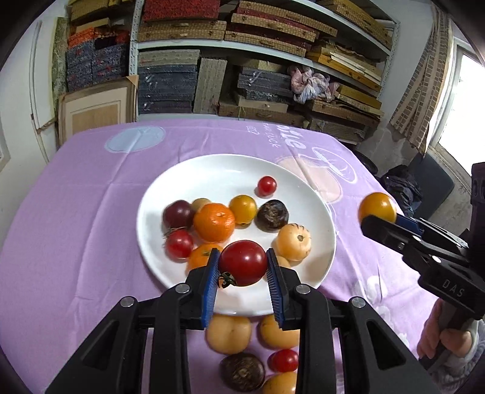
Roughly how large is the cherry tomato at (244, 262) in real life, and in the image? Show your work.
Real span ≈ 2.9 cm
Edges: (218, 264), (267, 262)
Span in the image = √((267 - 218)² + (264 - 262)²) = 49 px
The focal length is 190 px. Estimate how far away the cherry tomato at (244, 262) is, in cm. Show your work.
Distance = focal length × real span / span in the image = 190 × 2.9 / 49 = 11.2 cm
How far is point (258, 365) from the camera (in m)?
0.122
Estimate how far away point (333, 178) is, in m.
0.407
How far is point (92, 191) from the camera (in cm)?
25.2
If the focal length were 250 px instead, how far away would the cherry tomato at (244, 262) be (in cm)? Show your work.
Distance = focal length × real span / span in the image = 250 × 2.9 / 49 = 14.8 cm
